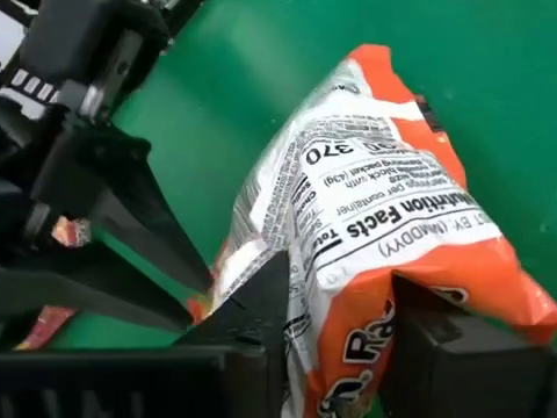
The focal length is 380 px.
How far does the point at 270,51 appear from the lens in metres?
0.245

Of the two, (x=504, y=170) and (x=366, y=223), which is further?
(x=504, y=170)

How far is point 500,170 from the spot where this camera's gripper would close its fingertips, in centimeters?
6.2

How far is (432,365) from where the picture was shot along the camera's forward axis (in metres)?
0.062

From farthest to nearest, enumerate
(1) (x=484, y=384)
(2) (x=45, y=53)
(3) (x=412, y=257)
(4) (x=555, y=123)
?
(2) (x=45, y=53) > (4) (x=555, y=123) > (3) (x=412, y=257) > (1) (x=484, y=384)

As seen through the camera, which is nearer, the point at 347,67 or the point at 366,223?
the point at 366,223

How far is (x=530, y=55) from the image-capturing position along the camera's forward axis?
0.400 ft

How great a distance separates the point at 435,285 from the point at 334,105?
6.5cm

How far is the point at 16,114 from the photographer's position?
0.160m

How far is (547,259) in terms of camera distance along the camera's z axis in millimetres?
96

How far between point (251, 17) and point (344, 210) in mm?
255

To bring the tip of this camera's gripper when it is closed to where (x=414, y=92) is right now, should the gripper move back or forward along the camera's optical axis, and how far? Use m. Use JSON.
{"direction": "forward", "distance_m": 0.041}

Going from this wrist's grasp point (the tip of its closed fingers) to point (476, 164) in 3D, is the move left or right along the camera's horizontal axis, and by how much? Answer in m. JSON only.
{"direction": "right", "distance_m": 0.049}

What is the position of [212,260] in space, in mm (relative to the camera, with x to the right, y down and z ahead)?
(-33, 26, 193)

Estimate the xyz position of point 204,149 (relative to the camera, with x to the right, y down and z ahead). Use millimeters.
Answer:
(-48, -39, 251)

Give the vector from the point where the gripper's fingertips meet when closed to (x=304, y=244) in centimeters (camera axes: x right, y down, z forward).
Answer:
(-0.9, -1.0, -1.7)

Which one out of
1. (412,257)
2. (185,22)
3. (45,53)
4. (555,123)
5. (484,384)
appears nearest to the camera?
(484,384)

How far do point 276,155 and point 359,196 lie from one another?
4.3 cm

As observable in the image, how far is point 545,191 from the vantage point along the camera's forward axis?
10.3 cm

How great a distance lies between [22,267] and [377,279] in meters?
0.146

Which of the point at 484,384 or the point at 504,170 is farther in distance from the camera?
the point at 504,170

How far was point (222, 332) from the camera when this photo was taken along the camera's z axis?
0.063 m

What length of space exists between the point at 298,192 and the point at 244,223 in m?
0.037

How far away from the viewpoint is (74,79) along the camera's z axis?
0.149 m

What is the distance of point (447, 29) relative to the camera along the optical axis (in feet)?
0.491

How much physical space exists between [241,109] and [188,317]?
13.3 centimetres

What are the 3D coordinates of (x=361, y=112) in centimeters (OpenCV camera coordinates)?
(2.5, -2.9, 11.2)
